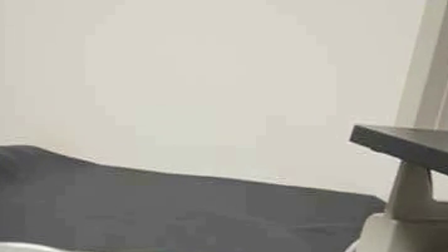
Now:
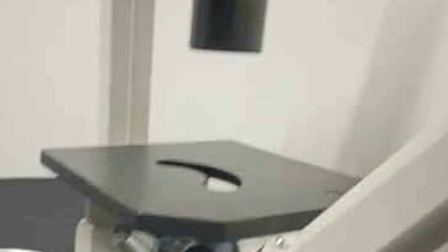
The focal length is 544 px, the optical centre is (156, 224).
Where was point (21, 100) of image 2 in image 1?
[259, 27]
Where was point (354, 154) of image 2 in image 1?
out of view
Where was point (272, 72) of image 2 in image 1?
out of view
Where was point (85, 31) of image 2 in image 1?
out of view
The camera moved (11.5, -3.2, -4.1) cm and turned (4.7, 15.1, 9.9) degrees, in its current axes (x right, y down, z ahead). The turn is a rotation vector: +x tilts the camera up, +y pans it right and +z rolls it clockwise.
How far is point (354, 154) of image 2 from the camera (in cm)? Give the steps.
Match in image 1: out of view, so can't triangulate
Depth ≈ 52.9 cm
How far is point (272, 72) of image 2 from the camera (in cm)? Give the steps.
Match in image 1: out of view, so can't triangulate
Depth ≈ 63.6 cm
